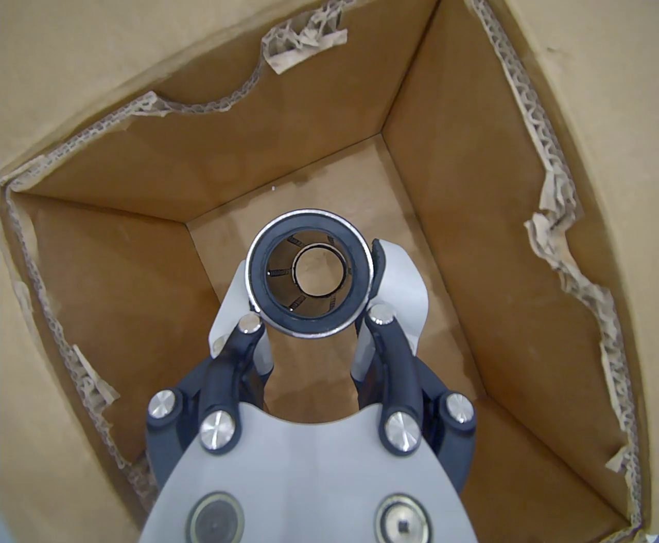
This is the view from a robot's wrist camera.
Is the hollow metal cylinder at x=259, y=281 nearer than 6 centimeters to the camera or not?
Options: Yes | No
No
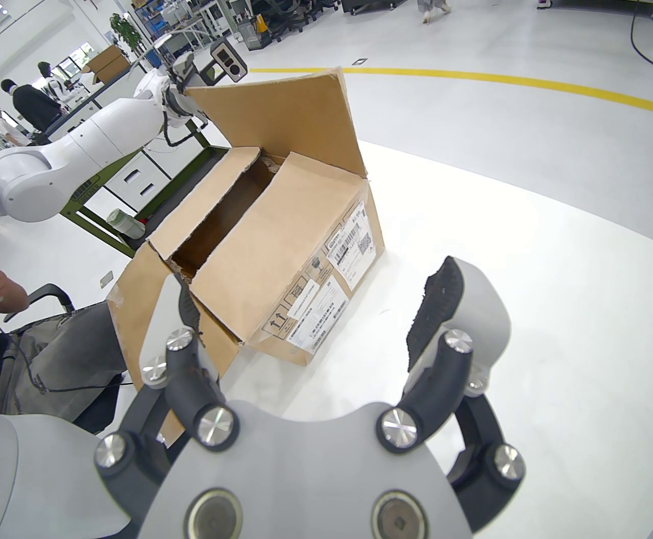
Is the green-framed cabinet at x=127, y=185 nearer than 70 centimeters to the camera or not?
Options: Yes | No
No
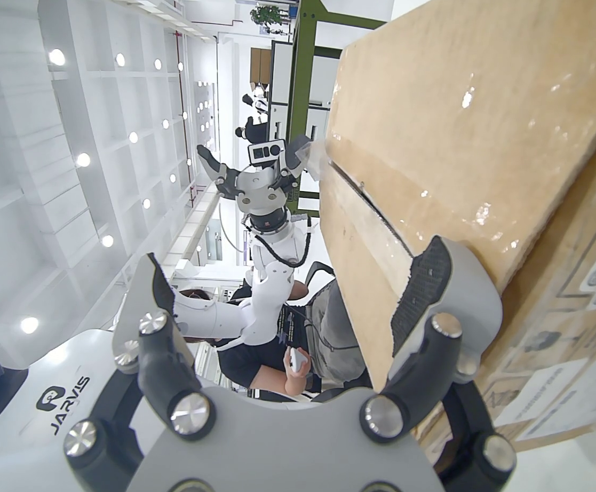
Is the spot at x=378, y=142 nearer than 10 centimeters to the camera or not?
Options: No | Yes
No
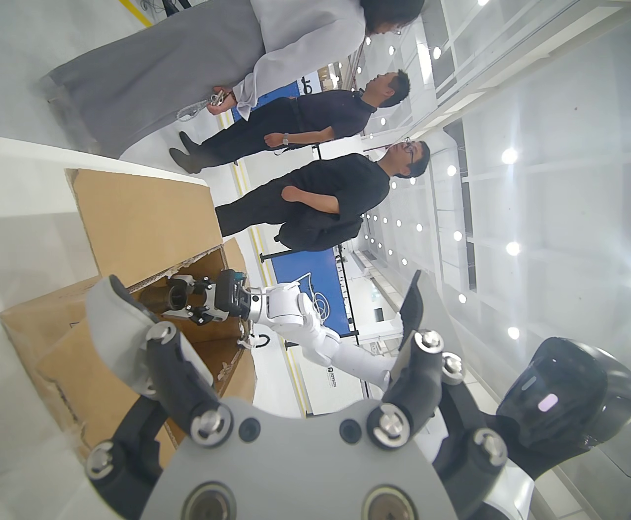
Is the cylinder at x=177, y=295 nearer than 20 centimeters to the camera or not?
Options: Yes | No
No
